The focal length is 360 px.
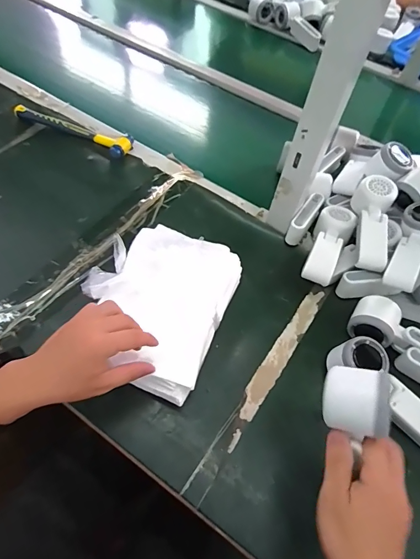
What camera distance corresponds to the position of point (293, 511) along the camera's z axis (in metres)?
0.389

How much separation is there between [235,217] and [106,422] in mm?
367

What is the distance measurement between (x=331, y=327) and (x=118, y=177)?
1.473 ft

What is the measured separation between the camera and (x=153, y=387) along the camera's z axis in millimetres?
418

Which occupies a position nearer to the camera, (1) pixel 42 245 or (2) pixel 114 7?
(1) pixel 42 245

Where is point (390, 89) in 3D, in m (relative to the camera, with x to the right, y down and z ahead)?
(0.488, -0.515, 1.027)

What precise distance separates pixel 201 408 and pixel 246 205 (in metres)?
0.368

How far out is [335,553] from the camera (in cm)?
29.1

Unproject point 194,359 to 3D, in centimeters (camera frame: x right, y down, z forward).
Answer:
(-1.9, 9.9, 44.1)

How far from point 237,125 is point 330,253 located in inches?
88.64

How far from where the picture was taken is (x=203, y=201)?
0.610 meters

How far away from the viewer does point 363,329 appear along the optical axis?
49.3 centimetres

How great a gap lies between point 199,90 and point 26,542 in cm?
262.0

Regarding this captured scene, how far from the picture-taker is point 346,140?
2.376ft

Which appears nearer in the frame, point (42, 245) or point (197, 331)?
point (197, 331)

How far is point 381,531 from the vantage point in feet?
0.960

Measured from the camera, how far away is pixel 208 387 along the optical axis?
0.462 meters

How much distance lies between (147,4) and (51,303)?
125.9cm

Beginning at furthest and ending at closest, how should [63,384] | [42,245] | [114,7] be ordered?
1. [114,7]
2. [42,245]
3. [63,384]

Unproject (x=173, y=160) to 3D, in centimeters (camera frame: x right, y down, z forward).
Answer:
(-7.3, -22.9, 71.4)

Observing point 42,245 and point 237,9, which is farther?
point 237,9

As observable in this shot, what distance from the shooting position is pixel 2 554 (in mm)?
480

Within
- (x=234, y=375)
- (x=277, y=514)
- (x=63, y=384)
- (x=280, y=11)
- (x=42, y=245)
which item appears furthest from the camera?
(x=280, y=11)
